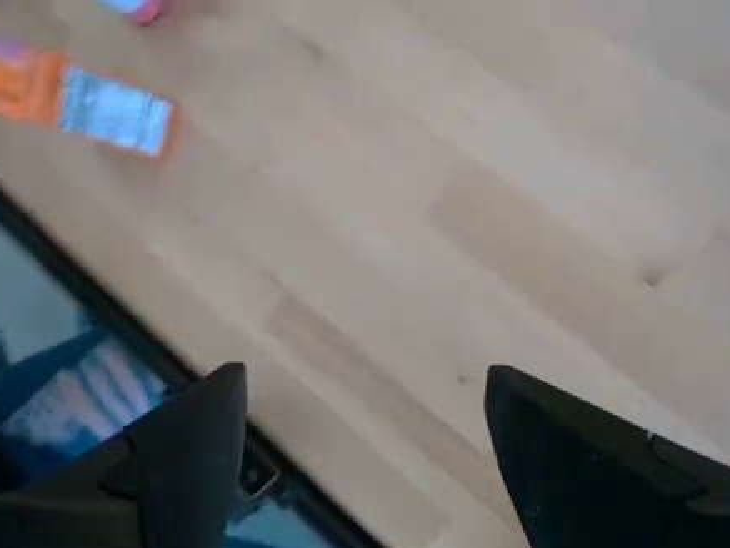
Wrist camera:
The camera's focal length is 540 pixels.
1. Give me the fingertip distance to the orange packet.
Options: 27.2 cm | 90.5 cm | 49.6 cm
27.2 cm
